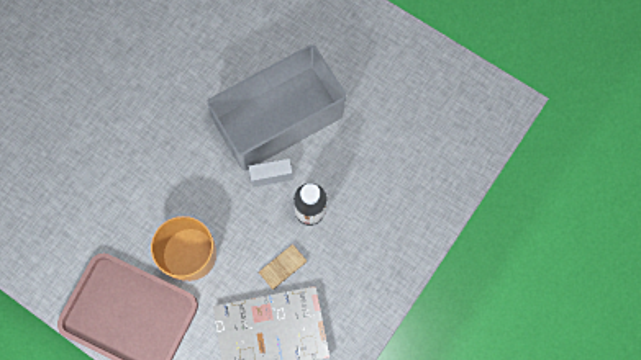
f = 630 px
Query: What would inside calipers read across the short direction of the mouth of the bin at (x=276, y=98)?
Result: 10.8 cm
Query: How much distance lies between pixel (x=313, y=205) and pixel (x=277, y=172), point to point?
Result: 11.0 cm
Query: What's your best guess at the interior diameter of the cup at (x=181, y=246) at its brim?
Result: 9.5 cm
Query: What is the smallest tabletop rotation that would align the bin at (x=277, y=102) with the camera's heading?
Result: 55 deg
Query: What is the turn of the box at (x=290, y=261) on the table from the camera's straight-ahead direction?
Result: 46 deg
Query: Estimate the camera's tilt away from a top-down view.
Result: 17 deg
